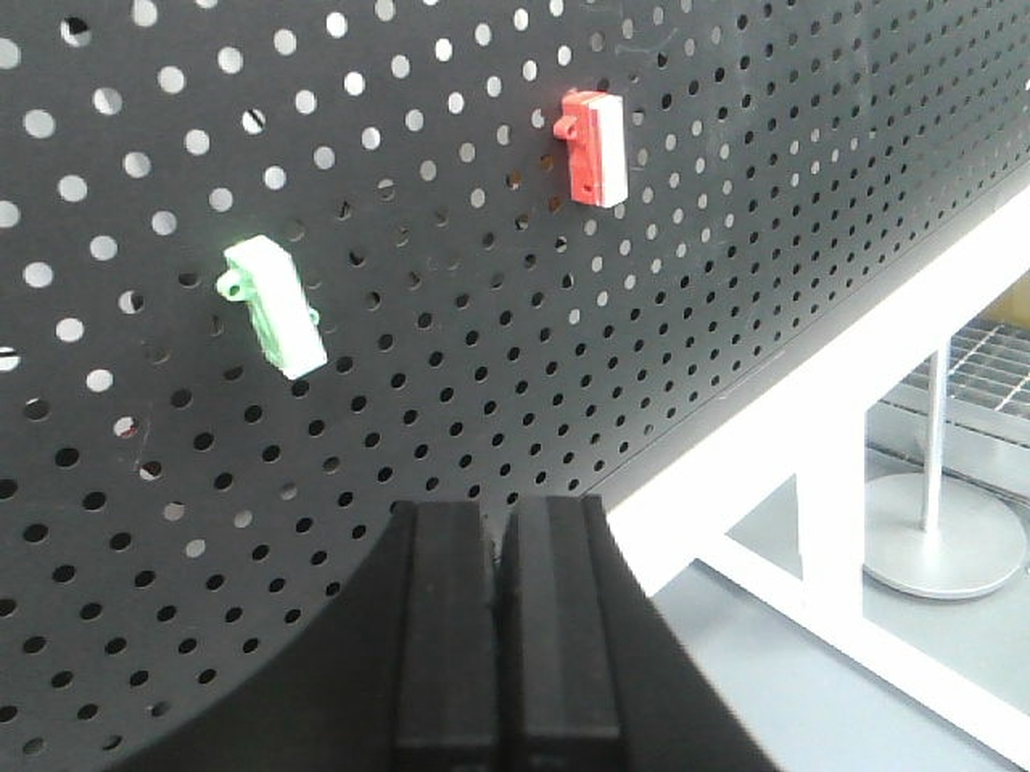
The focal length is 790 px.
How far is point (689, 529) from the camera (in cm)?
37.3
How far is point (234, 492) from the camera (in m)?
0.247
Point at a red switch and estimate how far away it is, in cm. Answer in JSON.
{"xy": [591, 148], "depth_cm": 27.5}
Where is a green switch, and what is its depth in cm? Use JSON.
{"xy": [272, 306], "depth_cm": 21.7}
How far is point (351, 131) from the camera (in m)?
0.237
